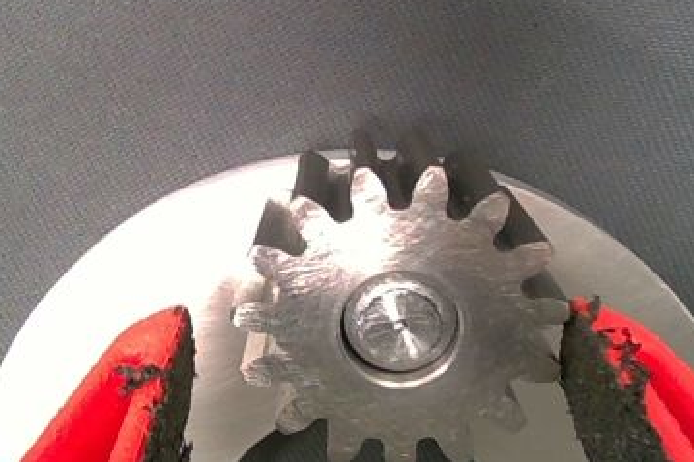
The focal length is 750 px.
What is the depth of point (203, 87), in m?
0.123
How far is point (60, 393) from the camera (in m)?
0.127
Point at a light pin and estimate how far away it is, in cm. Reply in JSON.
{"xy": [397, 325], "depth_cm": 9.2}
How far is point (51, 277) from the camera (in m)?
0.130
